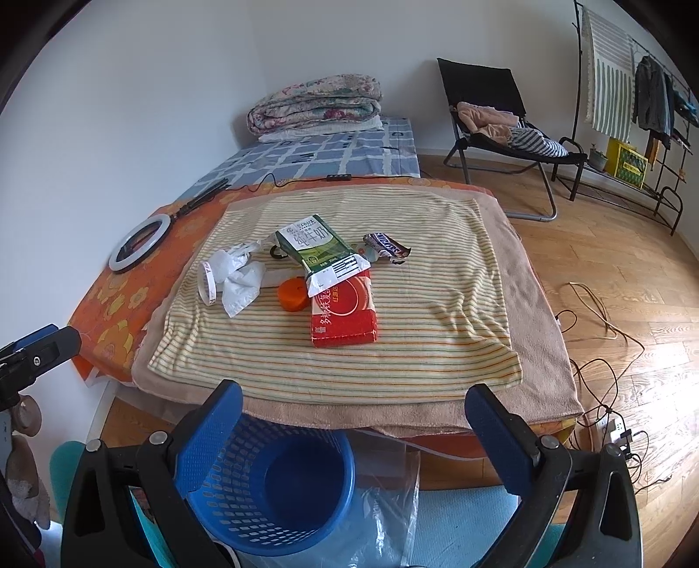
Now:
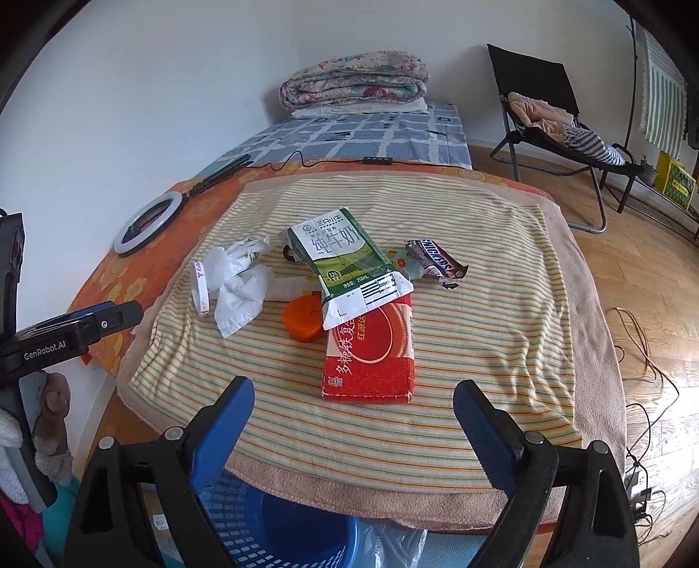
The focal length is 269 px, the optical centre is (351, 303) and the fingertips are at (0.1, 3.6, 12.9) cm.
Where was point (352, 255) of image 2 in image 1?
[324, 245]
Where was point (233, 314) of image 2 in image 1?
[238, 298]
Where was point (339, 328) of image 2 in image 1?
[319, 295]
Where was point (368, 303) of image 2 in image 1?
[338, 276]
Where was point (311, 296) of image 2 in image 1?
[296, 278]
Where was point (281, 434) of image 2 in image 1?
[283, 376]
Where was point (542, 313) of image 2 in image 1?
[474, 276]
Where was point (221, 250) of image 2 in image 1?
[223, 252]
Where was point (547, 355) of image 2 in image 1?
[480, 304]
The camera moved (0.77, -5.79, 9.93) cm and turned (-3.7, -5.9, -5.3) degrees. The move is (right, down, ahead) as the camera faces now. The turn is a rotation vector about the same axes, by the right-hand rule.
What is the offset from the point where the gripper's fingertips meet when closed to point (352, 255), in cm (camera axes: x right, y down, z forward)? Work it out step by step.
In image 1: (324, 245)
Lens distortion: small
Without the rotation = (324, 245) rotated by (3.7, 5.9, 5.3) degrees = (358, 226)
Parallax in y = 226 - 255 = -29 px
Pixels from centre = 226 - 303 = -77 px
Depth = (focal length · move down - pixels from centre · move ahead) / parallax = (269 · (-5.79) - (-77) · 9.93) / (-29) = (-1557.51 - (-764.61)) / (-29) = -792.9 / (-29) = 27.3 cm
Right of the camera = (x - centre x) · depth / focal length = (352 - 351) · 27.3 / 269 = 0.1 cm
Down from the camera = (y - centre y) · depth / focal length = (255 - 303) · 27.3 / 269 = -4.9 cm
From the fingertips = (right, down, depth) - fingertips = (0.1, -4.9, 27.3) - (0.1, 3.6, 12.9) = (0.0, -8.5, 14.4) cm
If I closed now, would that point be between the fingertips? no
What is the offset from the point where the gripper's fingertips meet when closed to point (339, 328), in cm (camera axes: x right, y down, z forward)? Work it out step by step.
In image 1: (319, 295)
Lens distortion: small
Without the rotation = (319, 295) rotated by (3.7, 5.9, 5.3) degrees = (348, 276)
Parallax in y = 276 - 328 = -52 px
Pixels from centre = 276 - 303 = -27 px
Depth = (focal length · move down - pixels from centre · move ahead) / parallax = (269 · (-5.79) - (-27) · 9.93) / (-52) = (-1557.51 - (-268.11)) / (-52) = -1289.4 / (-52) = 24.8 cm
Right of the camera = (x - centre x) · depth / focal length = (339 - 351) · 24.8 / 269 = -1.1 cm
Down from the camera = (y - centre y) · depth / focal length = (328 - 303) · 24.8 / 269 = 2.3 cm
From the fingertips = (right, down, depth) - fingertips = (-1.1, 2.3, 24.8) - (0.1, 3.6, 12.9) = (-1.2, -1.3, 11.9) cm
If I closed now, would that point be between the fingertips? no
